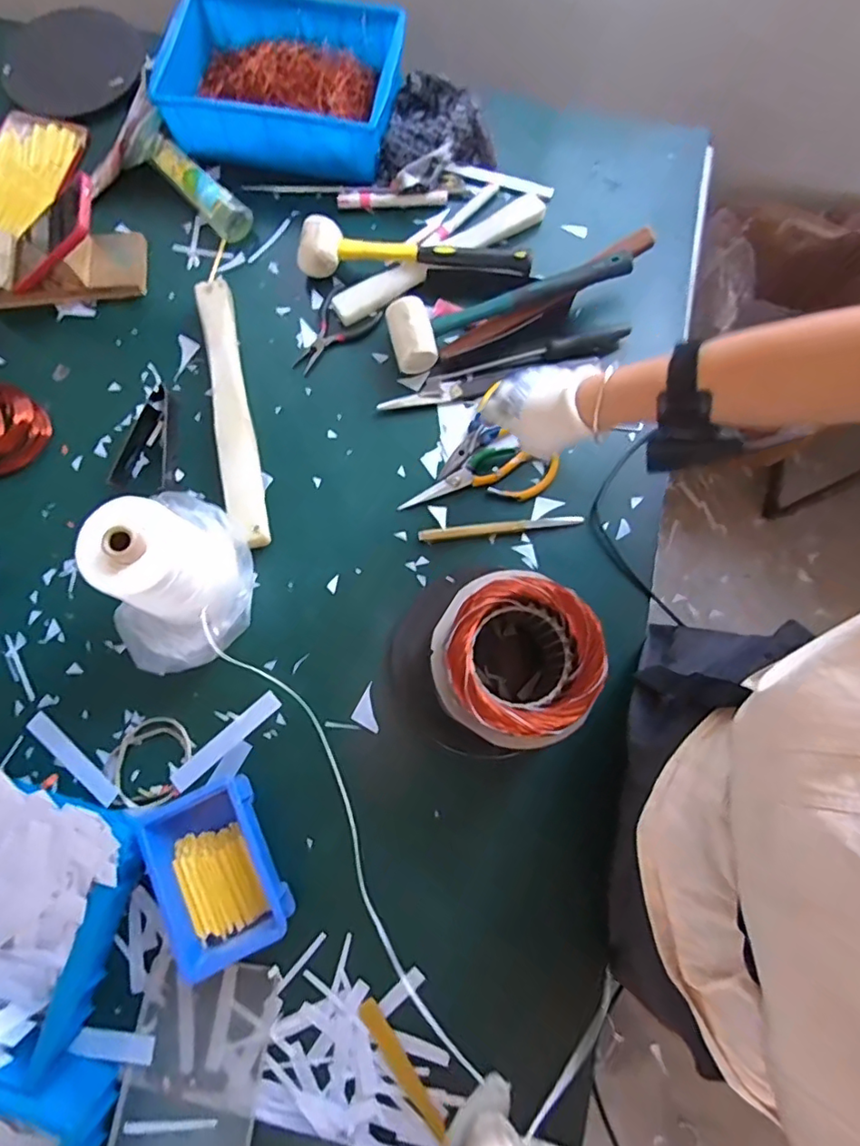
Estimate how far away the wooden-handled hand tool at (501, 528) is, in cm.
63.5
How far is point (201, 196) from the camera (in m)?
0.71
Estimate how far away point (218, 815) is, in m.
0.50
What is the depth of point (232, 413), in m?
0.64
